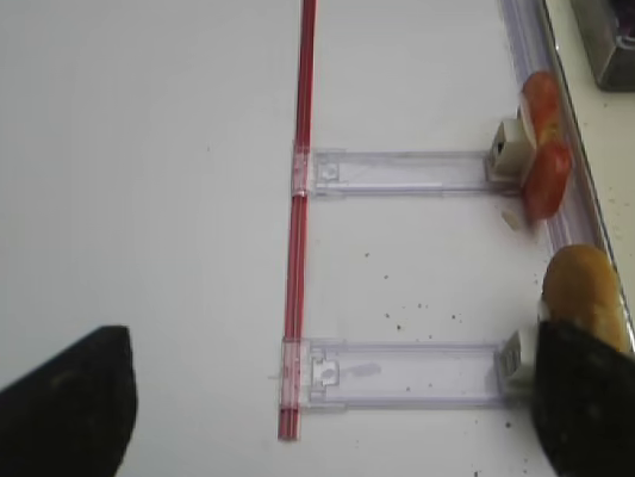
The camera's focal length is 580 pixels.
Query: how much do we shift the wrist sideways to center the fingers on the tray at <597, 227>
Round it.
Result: 7 inches right to line up with the tray at <597, 227>.
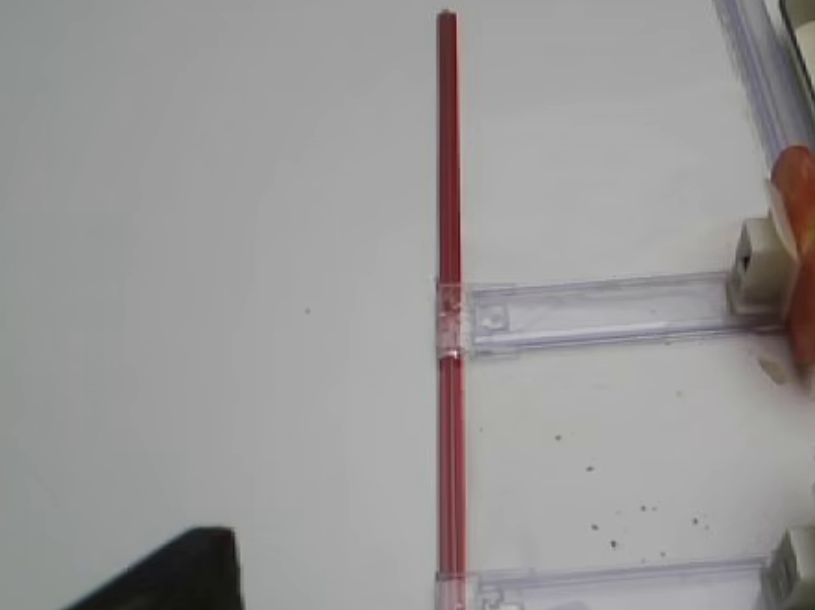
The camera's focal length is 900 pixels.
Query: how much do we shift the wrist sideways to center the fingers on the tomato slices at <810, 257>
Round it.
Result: 4 inches right to line up with the tomato slices at <810, 257>.
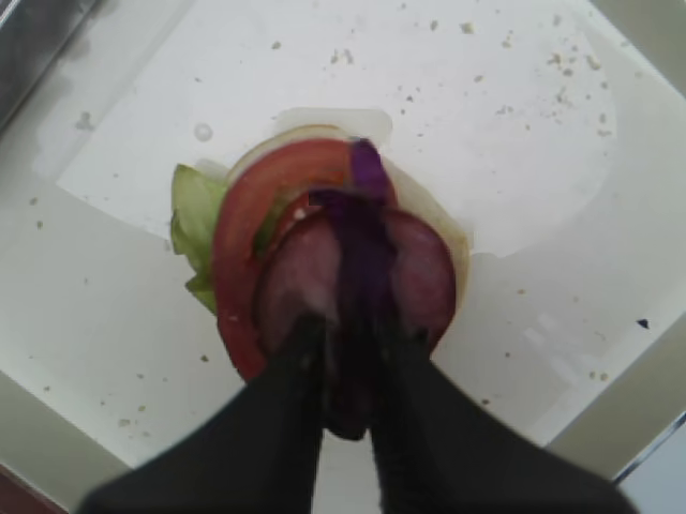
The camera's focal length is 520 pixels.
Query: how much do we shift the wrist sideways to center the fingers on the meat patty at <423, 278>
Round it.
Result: 1 inch right to line up with the meat patty at <423, 278>.
